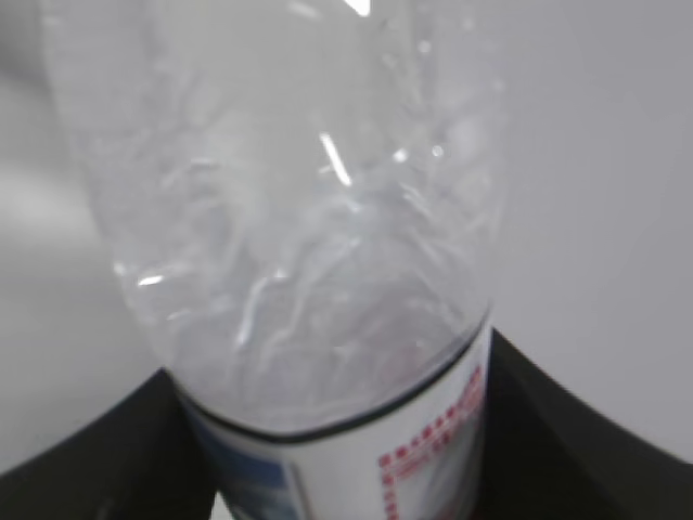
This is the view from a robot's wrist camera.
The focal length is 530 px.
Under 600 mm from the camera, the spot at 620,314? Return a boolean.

true

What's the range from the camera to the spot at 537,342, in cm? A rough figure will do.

roughly 33 cm

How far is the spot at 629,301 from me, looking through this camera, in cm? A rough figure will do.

roughly 31 cm

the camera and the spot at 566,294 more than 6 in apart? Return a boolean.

true

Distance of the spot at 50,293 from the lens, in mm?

roughly 218 mm

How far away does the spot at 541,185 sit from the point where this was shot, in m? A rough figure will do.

roughly 0.33 m

